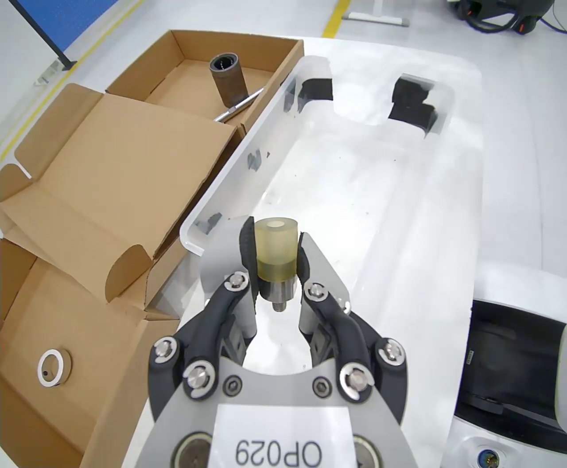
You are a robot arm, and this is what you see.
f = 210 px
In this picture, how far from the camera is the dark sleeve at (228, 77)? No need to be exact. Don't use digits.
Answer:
Fourteen inches
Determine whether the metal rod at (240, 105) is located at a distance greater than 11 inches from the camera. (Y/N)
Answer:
Y
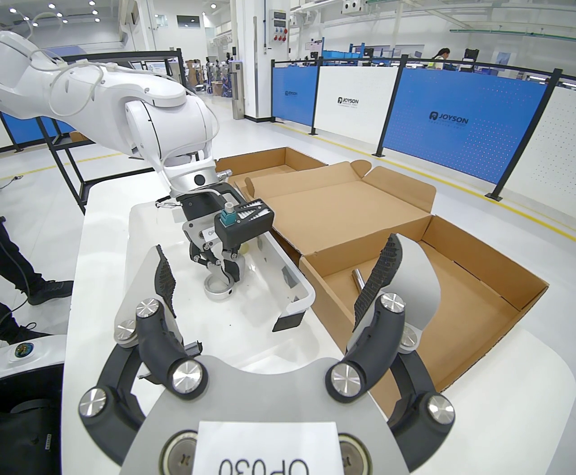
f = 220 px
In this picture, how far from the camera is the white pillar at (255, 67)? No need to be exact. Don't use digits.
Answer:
One hundred fifty-three inches
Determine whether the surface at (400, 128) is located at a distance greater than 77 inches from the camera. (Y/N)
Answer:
Y
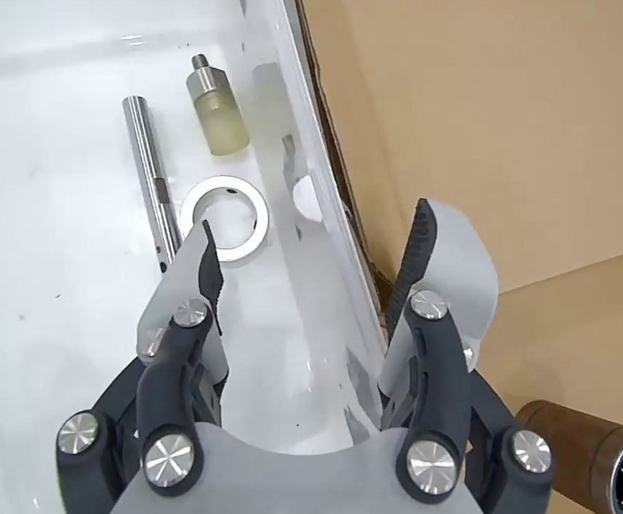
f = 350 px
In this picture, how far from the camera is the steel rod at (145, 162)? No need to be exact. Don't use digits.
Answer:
Eight inches
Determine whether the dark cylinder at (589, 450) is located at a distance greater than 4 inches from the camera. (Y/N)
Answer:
Y
